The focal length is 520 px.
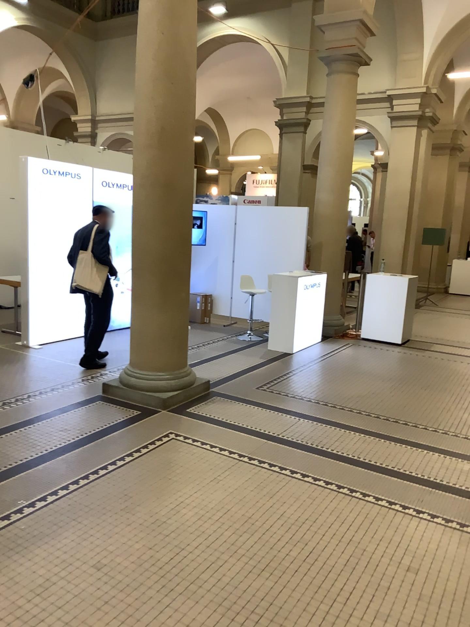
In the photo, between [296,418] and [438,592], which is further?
[296,418]

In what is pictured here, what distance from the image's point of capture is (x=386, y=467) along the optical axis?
3576 millimetres

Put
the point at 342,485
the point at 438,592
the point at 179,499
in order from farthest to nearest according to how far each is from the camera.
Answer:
the point at 342,485, the point at 179,499, the point at 438,592

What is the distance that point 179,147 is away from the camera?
439cm

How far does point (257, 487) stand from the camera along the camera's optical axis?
3211 mm

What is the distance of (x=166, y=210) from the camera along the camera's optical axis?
175 inches

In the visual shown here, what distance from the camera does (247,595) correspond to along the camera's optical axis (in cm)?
227

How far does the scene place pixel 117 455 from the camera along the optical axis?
11.6 ft

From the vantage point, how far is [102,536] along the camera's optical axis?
2.63 meters

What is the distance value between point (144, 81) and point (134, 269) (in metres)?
1.52

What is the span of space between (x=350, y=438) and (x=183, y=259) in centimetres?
203

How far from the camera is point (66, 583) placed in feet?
7.52

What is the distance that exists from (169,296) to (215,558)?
98.0 inches

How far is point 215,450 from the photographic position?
371 cm

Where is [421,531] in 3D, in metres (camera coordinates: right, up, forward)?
(1.00, -1.19, 2.83)

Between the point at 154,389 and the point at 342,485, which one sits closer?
the point at 342,485

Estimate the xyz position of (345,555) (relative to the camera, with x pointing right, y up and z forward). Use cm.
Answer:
(54, -121, 258)

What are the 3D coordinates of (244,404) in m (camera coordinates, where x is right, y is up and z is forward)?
(0.08, -0.83, 4.69)

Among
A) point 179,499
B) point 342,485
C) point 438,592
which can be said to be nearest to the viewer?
point 438,592

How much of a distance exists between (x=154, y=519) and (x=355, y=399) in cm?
268

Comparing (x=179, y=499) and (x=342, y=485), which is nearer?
(x=179, y=499)

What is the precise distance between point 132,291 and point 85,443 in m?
1.40

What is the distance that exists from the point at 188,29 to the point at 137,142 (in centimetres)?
103
